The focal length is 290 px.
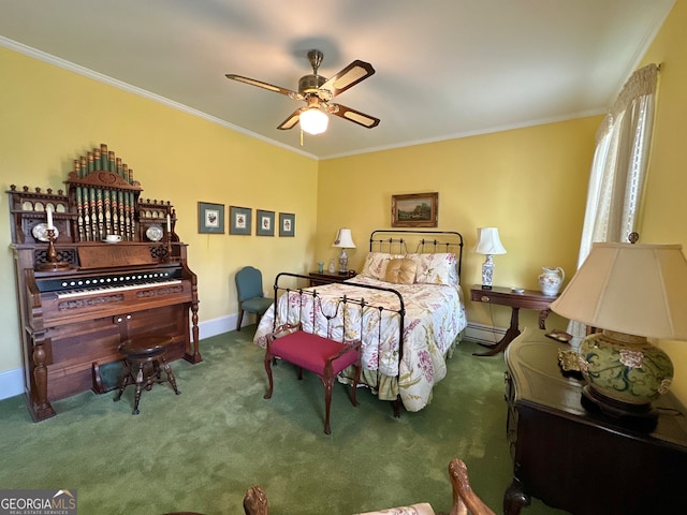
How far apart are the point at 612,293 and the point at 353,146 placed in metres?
4.08

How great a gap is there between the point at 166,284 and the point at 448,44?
10.2 ft

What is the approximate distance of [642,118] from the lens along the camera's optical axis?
1.75 m

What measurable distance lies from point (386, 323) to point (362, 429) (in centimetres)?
78

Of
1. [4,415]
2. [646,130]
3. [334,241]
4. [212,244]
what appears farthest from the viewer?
[334,241]

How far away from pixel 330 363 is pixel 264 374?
1.12 m

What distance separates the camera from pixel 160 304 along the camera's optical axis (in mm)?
2672

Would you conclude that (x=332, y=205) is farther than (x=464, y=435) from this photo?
Yes

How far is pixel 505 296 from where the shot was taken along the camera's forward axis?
10.3ft

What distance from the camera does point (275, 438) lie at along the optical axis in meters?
1.96

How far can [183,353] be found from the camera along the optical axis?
3.11 meters

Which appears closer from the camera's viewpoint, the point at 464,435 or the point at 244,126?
the point at 464,435

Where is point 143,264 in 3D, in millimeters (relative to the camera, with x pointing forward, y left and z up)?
(2709, 1892, -66)

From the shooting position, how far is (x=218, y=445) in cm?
188

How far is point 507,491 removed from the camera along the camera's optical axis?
1.12m

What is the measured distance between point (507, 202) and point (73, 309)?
4.49 meters

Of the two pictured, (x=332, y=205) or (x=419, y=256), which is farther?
(x=332, y=205)

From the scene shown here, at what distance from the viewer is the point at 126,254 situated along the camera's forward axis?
105 inches

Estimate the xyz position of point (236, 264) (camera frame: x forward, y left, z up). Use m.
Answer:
(4.00, 1.49, -0.10)

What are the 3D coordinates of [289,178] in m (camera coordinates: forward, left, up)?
(4.66, 0.88, 1.28)

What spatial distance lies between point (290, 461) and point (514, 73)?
3386 millimetres

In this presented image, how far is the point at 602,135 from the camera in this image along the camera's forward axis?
2.55 meters

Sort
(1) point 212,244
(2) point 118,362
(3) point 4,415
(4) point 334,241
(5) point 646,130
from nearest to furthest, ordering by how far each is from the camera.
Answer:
(5) point 646,130 → (3) point 4,415 → (2) point 118,362 → (1) point 212,244 → (4) point 334,241
